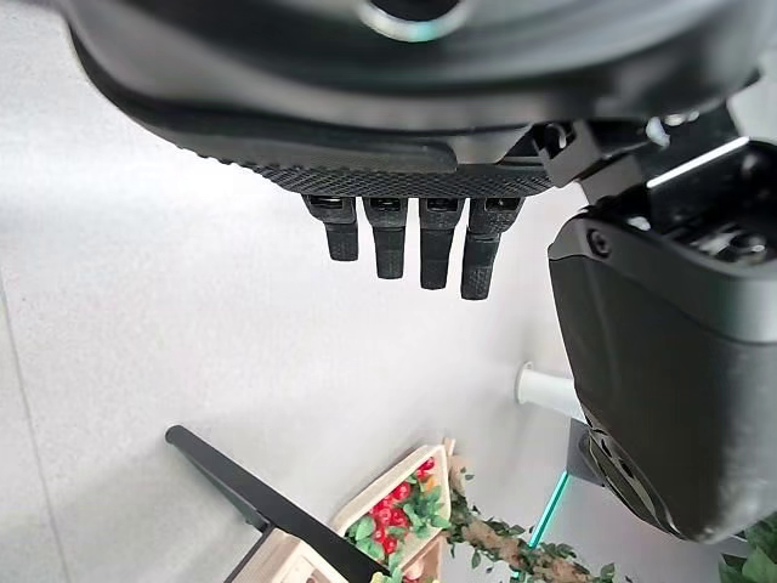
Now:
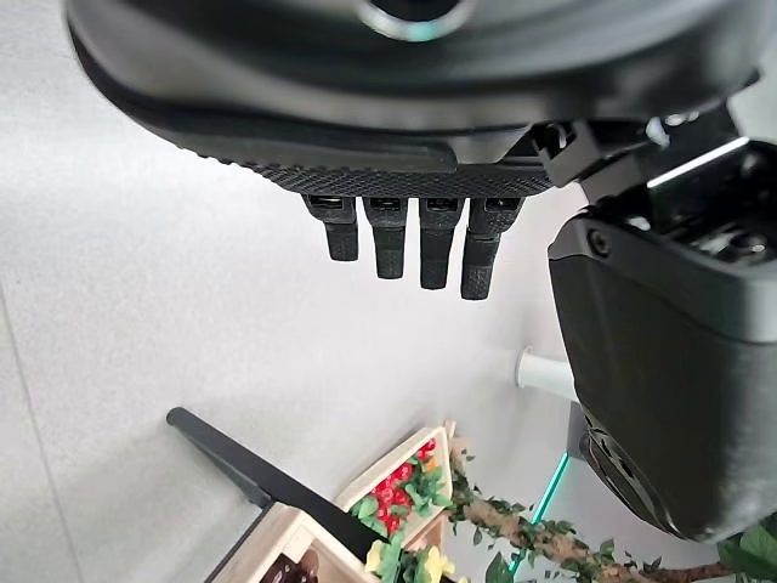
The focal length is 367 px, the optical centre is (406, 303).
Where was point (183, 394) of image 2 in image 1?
[183, 411]
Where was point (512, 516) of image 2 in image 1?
[512, 539]
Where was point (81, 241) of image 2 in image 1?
[88, 258]
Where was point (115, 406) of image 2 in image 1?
[115, 424]
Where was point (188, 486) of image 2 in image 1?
[185, 505]
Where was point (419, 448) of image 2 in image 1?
[418, 467]
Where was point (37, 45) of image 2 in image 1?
[50, 67]
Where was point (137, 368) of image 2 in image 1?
[138, 386]
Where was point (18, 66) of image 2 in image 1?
[31, 87]
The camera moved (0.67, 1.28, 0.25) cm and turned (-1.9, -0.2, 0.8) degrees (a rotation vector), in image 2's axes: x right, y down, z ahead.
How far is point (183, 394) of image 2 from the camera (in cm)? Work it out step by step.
Match in image 1: (183, 411)
Lens distortion: small
Corrected for the turn = (183, 411) rotated by (1.9, 0.2, -0.8) degrees = (188, 401)
Disparity in y = 401 - 394 = 7 px, too small to triangulate
Depth ≈ 63.5 cm
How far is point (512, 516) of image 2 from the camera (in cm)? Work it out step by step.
Match in image 1: (512, 539)
Lens distortion: small
Corrected for the turn = (512, 539) rotated by (1.9, 0.2, -0.8) degrees = (514, 521)
Disparity in y = 521 - 516 = 5 px, too small to triangulate
Depth ≈ 114.7 cm
